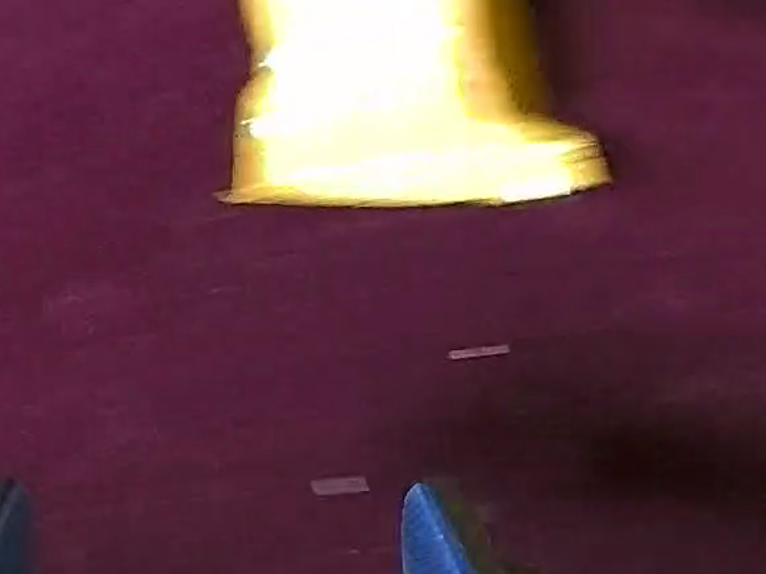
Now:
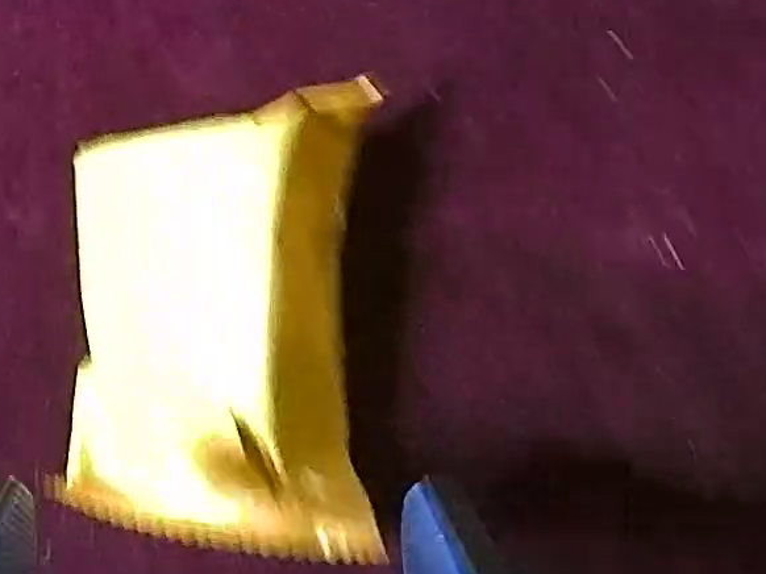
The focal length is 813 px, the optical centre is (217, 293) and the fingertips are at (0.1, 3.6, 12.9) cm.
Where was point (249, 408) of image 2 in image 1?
[435, 56]
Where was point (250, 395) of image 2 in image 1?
[436, 45]
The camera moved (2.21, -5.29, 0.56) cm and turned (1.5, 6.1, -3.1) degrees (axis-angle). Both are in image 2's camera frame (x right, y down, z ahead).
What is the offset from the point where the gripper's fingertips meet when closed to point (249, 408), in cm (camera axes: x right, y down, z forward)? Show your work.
Same point in image 1: (435, 56)
Lens distortion: large, but it has little effect on this depth
With the camera's turn undone = (435, 56) rotated by (-1.5, -6.1, 3.1) degrees = (355, 94)
Parallax in y = 94 − 408 = -314 px
Pixels from centre = 94 − 293 = -199 px
Depth = (focal length × move down − pixels from centre × move ahead) / parallax = (813 × (-5.29) − (-199) × 0.56) / (-314) = (-4300.77 − (-111.44)) / (-314) = -4189.33 / (-314) = 13.3 cm
Right of the camera = (x − centre x) × depth / focal length = (249 − 217) × 13.3 / 813 = 0.5 cm
Down from the camera = (y − centre y) × depth / focal length = (408 − 293) × 13.3 / 813 = 1.9 cm
From the fingertips = (right, down, depth) − fingertips = (0.5, 1.9, 13.3) − (0.1, 3.6, 12.9) = (0.4, -1.7, 0.4) cm
Between the fingers? maybe
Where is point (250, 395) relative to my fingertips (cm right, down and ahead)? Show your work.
Same point in image 1: (436, 45)
Lens distortion: large, but it has little effect on this depth
With the camera's turn undone = (436, 45) rotated by (-1.5, -6.1, 3.1) degrees = (356, 83)
Parallax in y = 83 − 395 = -312 px
Pixels from centre = 83 − 293 = -210 px
Depth = (focal length × move down − pixels from centre × move ahead) / parallax = (813 × (-5.29) − (-210) × 0.56) / (-312) = (-4300.77 − (-117.6)) / (-312) = -4183.17 / (-312) = 13.4 cm
Right of the camera = (x − centre x) × depth / focal length = (250 − 217) × 13.4 / 813 = 0.5 cm
Down from the camera = (y − centre y) × depth / focal length = (395 − 293) × 13.4 / 813 = 1.7 cm
From the fingertips = (right, down, depth) − fingertips = (0.5, 1.7, 13.4) − (0.1, 3.6, 12.9) = (0.4, -1.9, 0.5) cm
Between the fingers? maybe
